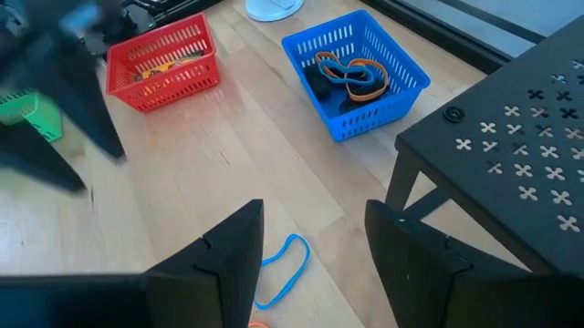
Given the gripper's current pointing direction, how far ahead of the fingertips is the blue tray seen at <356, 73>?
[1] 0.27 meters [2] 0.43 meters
[1] 0.27 meters

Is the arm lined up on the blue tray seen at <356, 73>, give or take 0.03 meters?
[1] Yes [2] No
[2] No

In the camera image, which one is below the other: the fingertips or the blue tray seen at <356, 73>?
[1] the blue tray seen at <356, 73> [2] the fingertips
[2] the fingertips

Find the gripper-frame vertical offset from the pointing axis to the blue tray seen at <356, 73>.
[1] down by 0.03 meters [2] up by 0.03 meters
[2] up by 0.03 meters

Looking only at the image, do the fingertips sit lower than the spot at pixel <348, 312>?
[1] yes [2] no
[2] no

